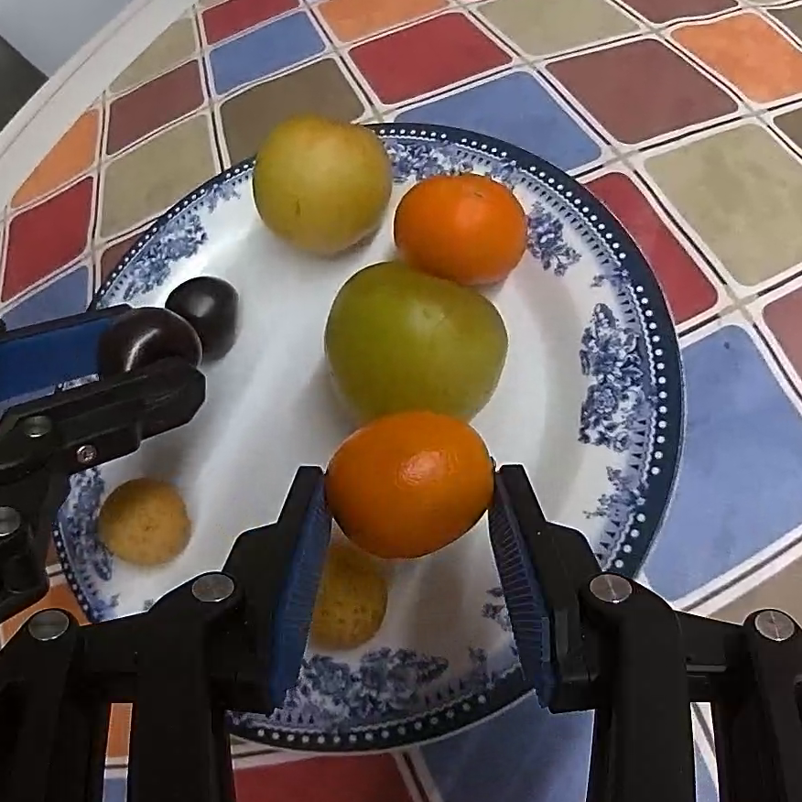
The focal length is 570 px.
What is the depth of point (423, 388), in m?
0.133
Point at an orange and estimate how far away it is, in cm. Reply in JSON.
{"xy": [408, 482], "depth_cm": 10.5}
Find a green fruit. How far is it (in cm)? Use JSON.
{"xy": [408, 338], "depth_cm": 13.1}
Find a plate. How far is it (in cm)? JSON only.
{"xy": [586, 404], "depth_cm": 15.1}
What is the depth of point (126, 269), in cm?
21.2
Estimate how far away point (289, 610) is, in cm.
7.6
